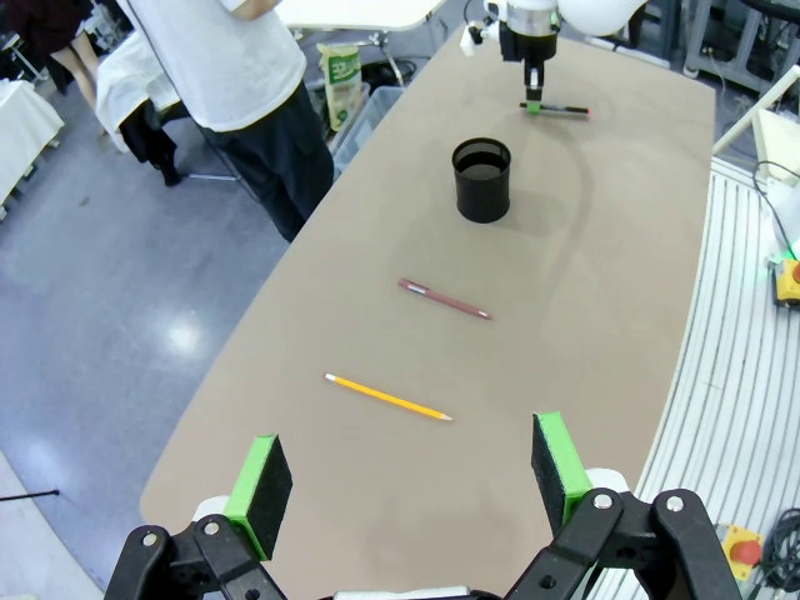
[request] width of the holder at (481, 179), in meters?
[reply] Just about 0.076 m.
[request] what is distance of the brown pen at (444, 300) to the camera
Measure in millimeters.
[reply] The depth is 627 mm.
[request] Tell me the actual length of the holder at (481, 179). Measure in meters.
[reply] About 0.127 m, I think.
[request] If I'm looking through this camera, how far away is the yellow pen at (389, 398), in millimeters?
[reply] Around 581 mm.
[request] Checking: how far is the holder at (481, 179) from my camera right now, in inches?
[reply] It's roughly 23.1 in from the lens.
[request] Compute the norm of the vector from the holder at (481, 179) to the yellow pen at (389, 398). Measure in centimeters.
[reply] Straight line: 31.5 cm.
